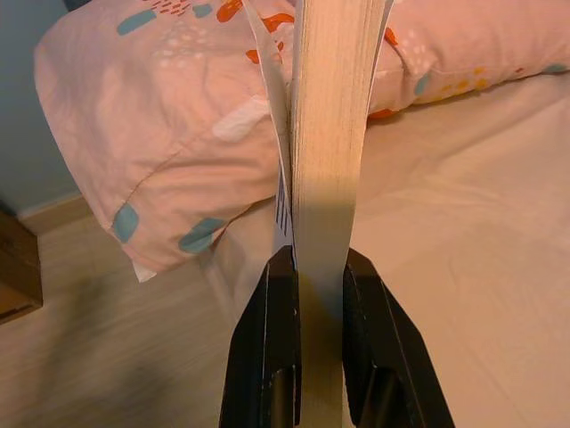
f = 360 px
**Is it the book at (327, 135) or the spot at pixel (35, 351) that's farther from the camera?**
The spot at pixel (35, 351).

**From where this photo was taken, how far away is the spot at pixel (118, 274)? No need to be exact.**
81 cm.

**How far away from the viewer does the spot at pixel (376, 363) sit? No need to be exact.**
7 cm.

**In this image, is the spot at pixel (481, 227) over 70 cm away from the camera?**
No.

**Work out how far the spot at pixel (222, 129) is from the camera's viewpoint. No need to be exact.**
28 cm.

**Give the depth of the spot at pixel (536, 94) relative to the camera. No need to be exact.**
42 cm.

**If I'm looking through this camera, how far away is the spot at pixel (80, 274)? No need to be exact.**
81 cm.

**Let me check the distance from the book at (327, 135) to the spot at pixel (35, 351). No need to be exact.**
91 cm.

